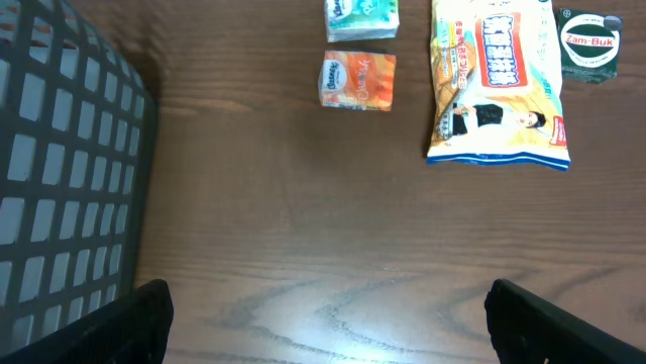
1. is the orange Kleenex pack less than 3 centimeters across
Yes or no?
No.
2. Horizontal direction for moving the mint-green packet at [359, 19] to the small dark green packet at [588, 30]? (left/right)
right
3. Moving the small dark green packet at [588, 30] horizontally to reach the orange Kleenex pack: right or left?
left
